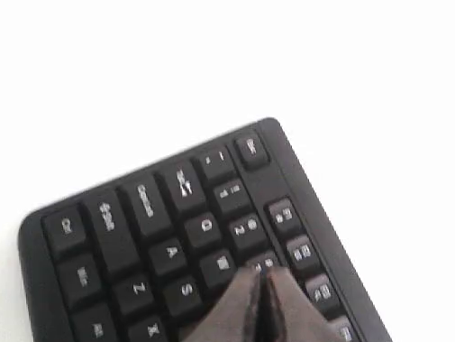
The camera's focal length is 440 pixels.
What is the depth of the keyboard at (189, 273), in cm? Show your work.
Physical size ≈ 14.5 cm
Endpoints: (27, 301), (341, 247)
Size in pixels = √((341 − 27)² + (301 − 247)²) = 319 px
Depth = focal length × physical size ÷ size in pixels = 440 × 14.5 ÷ 319 = 20.0 cm
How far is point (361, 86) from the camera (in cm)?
25.8
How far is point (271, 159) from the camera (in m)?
0.219
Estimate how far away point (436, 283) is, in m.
0.220
